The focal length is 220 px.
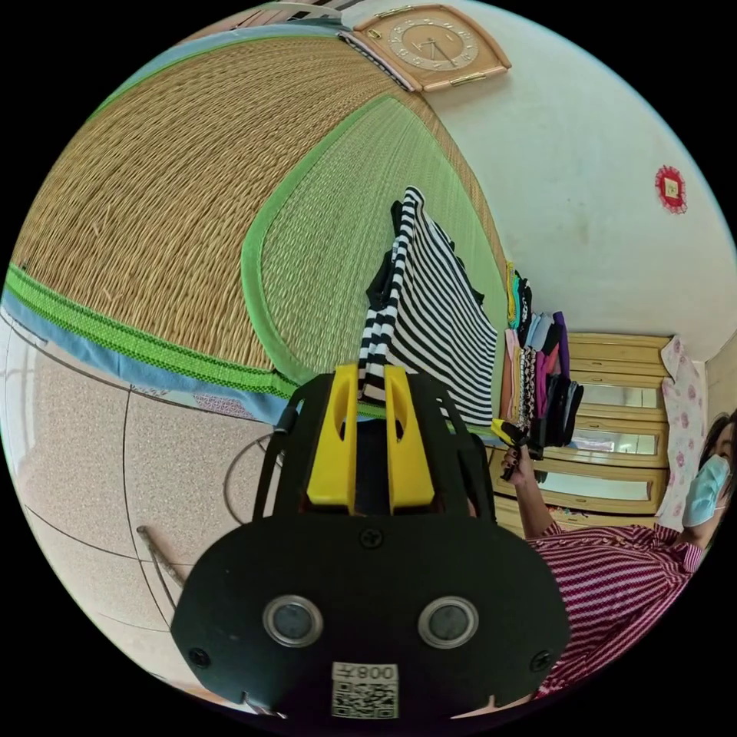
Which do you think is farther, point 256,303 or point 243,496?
point 243,496

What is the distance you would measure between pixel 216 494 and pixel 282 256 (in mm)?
884

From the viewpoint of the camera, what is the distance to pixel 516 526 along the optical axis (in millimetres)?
1384

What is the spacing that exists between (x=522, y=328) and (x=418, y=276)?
3.747 ft

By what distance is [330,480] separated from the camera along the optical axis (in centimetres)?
6.6

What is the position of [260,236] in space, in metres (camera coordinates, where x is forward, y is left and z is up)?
(0.147, 0.095, 0.117)

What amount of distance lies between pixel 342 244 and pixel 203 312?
16.5cm

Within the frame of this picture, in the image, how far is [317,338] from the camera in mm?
195

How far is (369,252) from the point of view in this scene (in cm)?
24.9

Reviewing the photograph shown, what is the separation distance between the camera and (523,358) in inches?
36.28

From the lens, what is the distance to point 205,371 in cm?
12.5

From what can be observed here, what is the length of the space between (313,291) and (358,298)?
6.1 centimetres

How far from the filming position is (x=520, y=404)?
2.911 ft

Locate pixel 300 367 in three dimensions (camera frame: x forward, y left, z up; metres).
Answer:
(0.180, 0.062, 0.006)

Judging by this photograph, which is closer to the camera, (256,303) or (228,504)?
(256,303)

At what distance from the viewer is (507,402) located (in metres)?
0.939

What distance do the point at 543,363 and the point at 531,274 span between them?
758mm

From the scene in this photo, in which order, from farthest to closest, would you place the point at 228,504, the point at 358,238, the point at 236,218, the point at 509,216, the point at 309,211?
the point at 509,216 → the point at 228,504 → the point at 358,238 → the point at 309,211 → the point at 236,218

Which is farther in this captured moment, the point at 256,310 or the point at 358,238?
the point at 358,238

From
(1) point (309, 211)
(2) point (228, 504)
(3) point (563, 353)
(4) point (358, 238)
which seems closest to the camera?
(1) point (309, 211)

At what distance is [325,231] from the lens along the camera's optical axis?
19.6 cm

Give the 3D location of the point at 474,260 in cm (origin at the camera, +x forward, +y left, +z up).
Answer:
(60.3, -33.6, 37.5)

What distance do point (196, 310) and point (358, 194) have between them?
0.818 feet
